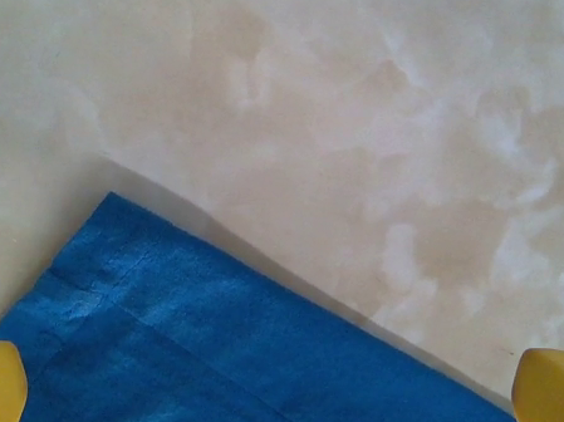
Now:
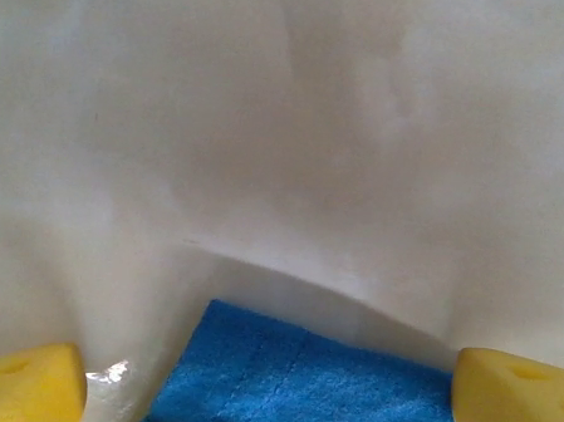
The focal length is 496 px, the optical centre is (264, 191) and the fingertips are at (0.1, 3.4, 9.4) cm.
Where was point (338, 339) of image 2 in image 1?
[191, 232]
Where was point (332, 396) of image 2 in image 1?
[181, 266]
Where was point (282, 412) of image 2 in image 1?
[146, 274]
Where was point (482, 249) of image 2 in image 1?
[285, 192]
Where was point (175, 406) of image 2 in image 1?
[74, 258]
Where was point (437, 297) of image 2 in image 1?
[256, 218]
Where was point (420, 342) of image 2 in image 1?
[242, 246]
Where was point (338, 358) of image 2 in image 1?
[189, 241]
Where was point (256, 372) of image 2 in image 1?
[135, 238]
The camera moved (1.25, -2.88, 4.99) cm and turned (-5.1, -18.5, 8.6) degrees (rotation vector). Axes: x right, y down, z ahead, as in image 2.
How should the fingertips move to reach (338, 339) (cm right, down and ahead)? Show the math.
Match in image 1: (191, 232)
Lens distortion: small
With the camera's turn undone = (191, 232) rotated by (5.1, 18.5, -8.6) degrees = (356, 186)
Parallax in y = 186 - 339 = -153 px
Pixels from centre = 186 - 191 = -5 px
Depth = (focal length * move down - pixels from centre * move ahead) / parallax = (496 * (-2.88) - (-5) * 4.99) / (-153) = (-1428.48 - (-24.95)) / (-153) = -1403.53 / (-153) = 9.2 cm
Right of the camera = (x - centre x) * depth / focal length = (338 - 264) * 9.2 / 496 = 1.4 cm
Down from the camera = (y - centre y) * depth / focal length = (339 - 191) * 9.2 / 496 = 2.7 cm
Offset = (right, down, depth) - fingertips = (1.4, 2.7, 9.2) - (0.1, 3.4, 9.4) = (1.3, -0.7, -0.2) cm
If I closed now, would that point be between the fingertips? yes
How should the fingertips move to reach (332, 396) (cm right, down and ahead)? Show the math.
Match in image 1: (181, 266)
Lens distortion: small
With the camera's turn undone = (181, 266) rotated by (5.1, 18.5, -8.6) degrees = (351, 221)
Parallax in y = 221 - 396 = -175 px
Pixels from centre = 221 - 191 = 30 px
Depth = (focal length * move down - pixels from centre * move ahead) / parallax = (496 * (-2.88) - 30 * 4.99) / (-175) = (-1428.48 - 149.7) / (-175) = -1578.18 / (-175) = 9.0 cm
Right of the camera = (x - centre x) * depth / focal length = (332 - 264) * 9.0 / 496 = 1.2 cm
Down from the camera = (y - centre y) * depth / focal length = (396 - 191) * 9.0 / 496 = 3.7 cm
Offset = (right, down, depth) - fingertips = (1.2, 3.7, 9.0) - (0.1, 3.4, 9.4) = (1.1, 0.3, -0.4) cm
If I closed now, would that point be between the fingertips? yes
